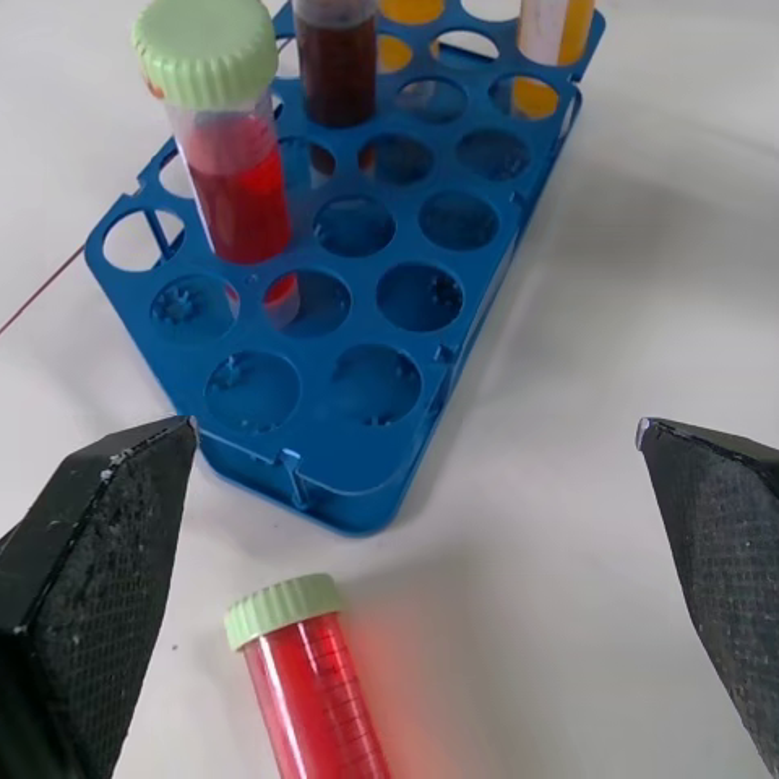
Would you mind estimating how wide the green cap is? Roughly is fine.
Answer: around 1 cm
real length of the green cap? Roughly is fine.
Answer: around 3 cm
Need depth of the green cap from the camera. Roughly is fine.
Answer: around 17 cm
